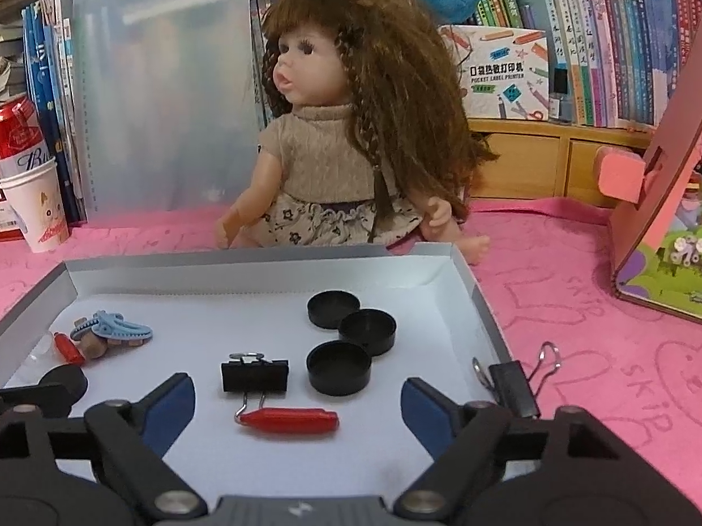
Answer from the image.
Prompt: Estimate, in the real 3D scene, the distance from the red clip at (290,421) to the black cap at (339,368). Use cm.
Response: 4.4cm

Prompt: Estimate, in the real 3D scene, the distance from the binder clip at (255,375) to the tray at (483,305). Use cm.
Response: 12.7cm

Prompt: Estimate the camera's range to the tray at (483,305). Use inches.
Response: 8.4in

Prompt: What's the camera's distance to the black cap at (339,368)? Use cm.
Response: 21.6cm

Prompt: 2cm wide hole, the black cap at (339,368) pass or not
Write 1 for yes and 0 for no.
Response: 0

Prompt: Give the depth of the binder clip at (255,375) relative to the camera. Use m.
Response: 0.210m

